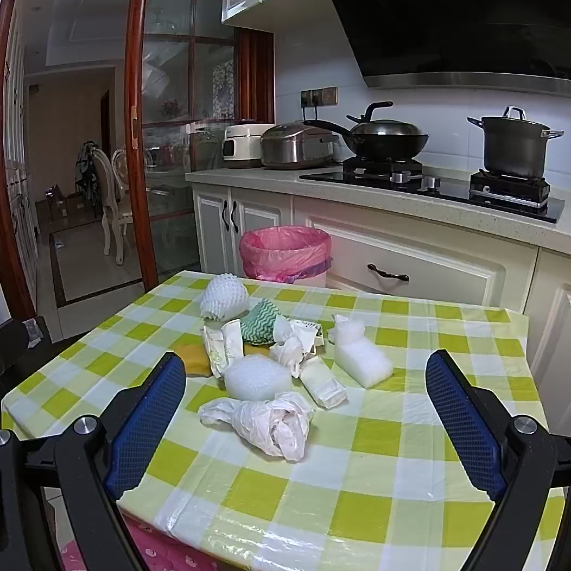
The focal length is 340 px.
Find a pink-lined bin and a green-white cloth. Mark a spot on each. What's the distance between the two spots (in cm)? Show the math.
Pink-lined bin: pixel (285, 253), depth ≈ 79.6 cm
Green-white cloth: pixel (262, 322), depth ≈ 49.1 cm
Gap in the image plane ≈ 11.8 cm
Depth gap = 79.6 - 49.1 = 30.5 cm
Distance = √(gap in the image plane² + depth gap²) = √(11.8² + 30.5²) = 32.7 cm
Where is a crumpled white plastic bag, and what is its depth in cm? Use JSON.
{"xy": [269, 420], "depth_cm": 33.9}
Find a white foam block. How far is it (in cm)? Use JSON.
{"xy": [361, 352], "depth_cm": 47.9}
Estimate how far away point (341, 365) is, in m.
0.494
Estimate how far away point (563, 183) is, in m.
0.889
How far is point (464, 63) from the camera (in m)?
0.900
